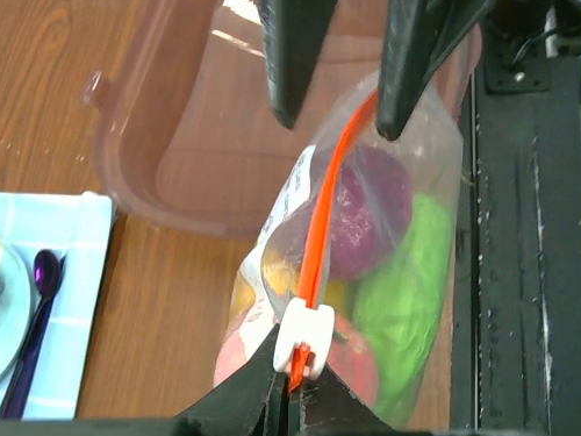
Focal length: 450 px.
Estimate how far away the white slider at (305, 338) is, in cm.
10.4
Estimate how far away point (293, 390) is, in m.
0.094
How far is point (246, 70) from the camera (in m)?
0.573
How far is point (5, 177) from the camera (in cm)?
55.6
